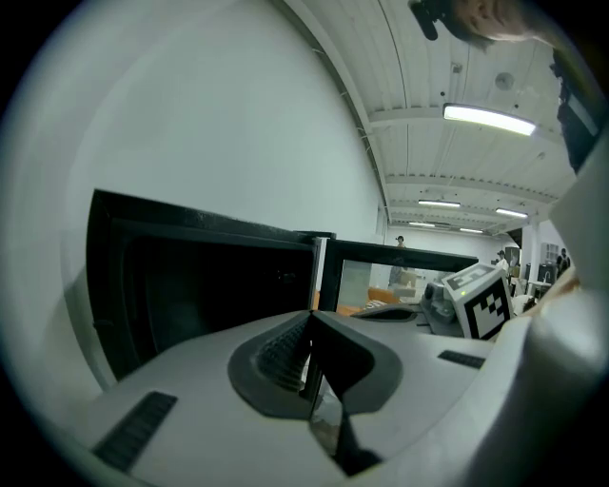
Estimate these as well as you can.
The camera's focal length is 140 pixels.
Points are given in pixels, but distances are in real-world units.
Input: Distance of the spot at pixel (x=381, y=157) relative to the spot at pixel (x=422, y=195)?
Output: 85.5 in
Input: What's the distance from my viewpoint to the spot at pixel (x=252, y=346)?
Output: 2.1 in
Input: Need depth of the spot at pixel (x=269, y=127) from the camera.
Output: 22.4 in
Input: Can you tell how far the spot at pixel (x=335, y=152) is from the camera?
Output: 46.3 in
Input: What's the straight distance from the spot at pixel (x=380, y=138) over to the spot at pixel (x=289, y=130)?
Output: 84.0 in
